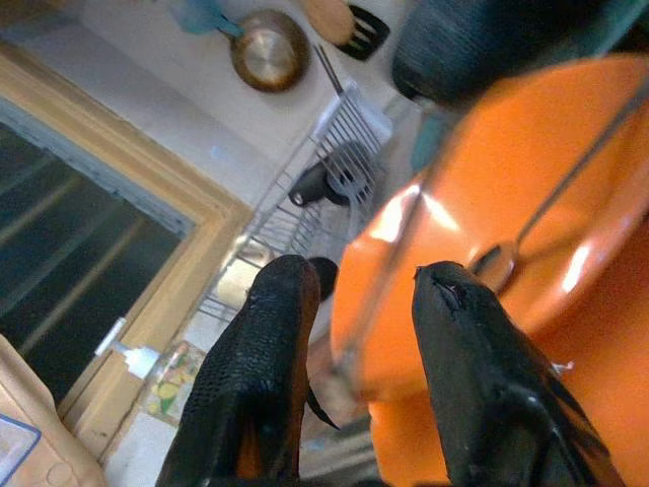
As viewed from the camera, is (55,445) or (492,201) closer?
(492,201)

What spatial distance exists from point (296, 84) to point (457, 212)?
59.7 centimetres

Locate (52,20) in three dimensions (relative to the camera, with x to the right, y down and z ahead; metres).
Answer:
(-0.504, -0.409, 0.744)

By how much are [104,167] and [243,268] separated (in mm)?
367

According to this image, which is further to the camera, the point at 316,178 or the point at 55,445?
the point at 316,178

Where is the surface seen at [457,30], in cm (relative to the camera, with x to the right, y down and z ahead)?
(2.6, -4.3, 8.2)

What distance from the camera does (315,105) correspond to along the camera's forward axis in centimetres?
80.5

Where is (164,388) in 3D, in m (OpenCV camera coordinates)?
(-0.159, 0.139, 0.398)

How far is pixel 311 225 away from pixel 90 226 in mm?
368

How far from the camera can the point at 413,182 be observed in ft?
0.985

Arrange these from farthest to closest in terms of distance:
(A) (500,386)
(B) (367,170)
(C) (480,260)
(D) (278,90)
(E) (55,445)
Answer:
(D) (278,90) > (B) (367,170) > (E) (55,445) > (C) (480,260) > (A) (500,386)

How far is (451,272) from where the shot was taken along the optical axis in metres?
0.088

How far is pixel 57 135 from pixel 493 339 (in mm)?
798

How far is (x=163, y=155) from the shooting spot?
2.434ft

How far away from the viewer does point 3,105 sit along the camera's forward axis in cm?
64.3

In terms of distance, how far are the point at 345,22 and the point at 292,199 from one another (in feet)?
0.961

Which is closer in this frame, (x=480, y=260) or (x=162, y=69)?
(x=480, y=260)

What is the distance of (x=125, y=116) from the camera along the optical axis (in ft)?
2.361

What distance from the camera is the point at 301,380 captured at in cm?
6.7

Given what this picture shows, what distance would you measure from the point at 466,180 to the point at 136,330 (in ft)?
1.619

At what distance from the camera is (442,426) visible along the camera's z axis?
0.249 feet

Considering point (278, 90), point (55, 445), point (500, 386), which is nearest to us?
point (500, 386)

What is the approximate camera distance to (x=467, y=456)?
6.6 cm
